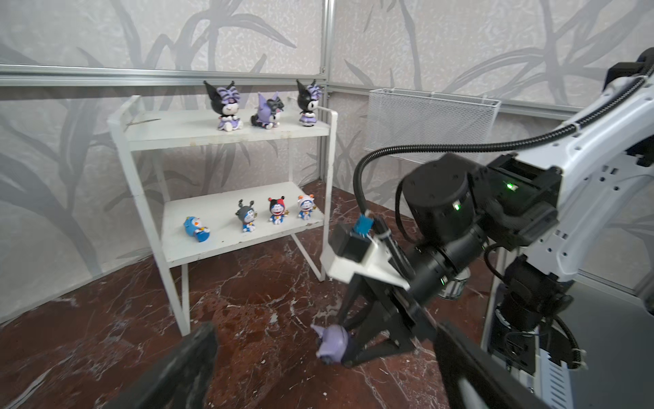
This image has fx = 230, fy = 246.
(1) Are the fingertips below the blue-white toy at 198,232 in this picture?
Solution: yes
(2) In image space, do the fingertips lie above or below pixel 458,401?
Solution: above
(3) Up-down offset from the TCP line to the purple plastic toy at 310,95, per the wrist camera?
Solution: 67 millimetres up
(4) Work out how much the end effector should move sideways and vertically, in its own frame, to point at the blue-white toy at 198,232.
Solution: 205 millimetres left and 121 millimetres down
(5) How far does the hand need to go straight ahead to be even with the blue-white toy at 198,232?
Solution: 259 millimetres
